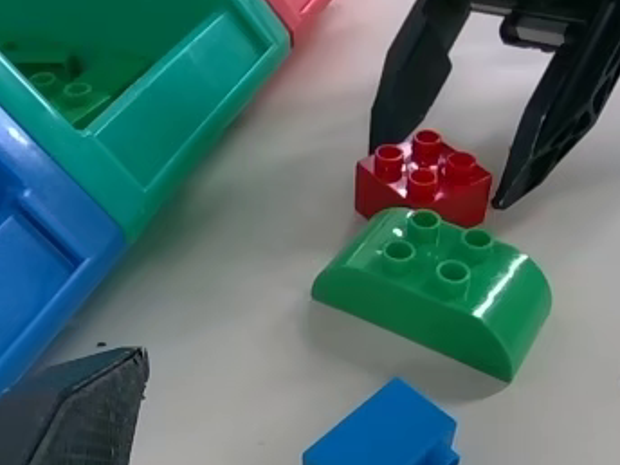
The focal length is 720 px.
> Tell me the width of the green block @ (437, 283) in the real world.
3.4 centimetres
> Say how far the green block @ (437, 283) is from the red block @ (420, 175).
5.3 centimetres
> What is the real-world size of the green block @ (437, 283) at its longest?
5.8 centimetres
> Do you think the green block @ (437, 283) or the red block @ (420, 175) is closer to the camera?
the green block
